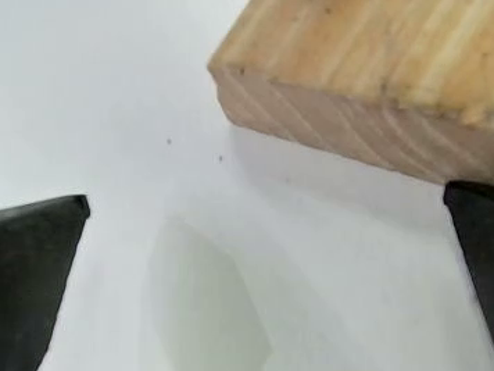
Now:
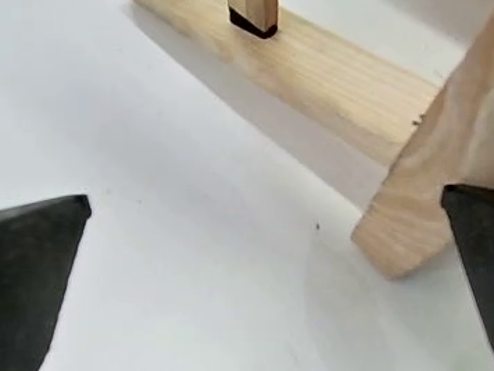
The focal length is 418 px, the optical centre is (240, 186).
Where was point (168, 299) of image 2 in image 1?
[322, 324]
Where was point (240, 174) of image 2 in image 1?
hidden
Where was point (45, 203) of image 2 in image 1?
on the gripper
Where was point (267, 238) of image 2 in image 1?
out of view
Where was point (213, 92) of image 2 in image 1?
out of view
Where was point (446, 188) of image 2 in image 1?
on the gripper
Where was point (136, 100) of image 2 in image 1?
hidden
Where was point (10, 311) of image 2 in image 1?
on the gripper
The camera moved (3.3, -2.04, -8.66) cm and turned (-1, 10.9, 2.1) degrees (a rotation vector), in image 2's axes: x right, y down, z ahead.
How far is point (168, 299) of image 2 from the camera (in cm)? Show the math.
Match in image 1: (322, 324)
Lens distortion: small
With the camera's turn undone = (322, 324) rotated by (1, -10.9, -2.1) degrees = (246, 312)
Parallax in x = 246 - 168 = 78 px
Pixels from centre = 246 - 240 = 6 px
Depth = (focal length · move right - pixels from centre · move ahead) / parallax = (418 · 3.3 - 6 · (-8.66)) / 78 = (1379.4 - (-51.96)) / 78 = 1431.36 / 78 = 18.4 cm
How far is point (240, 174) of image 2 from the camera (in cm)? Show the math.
Match in image 1: hidden, so can't triangulate
Estimated depth ≈ 21.7 cm
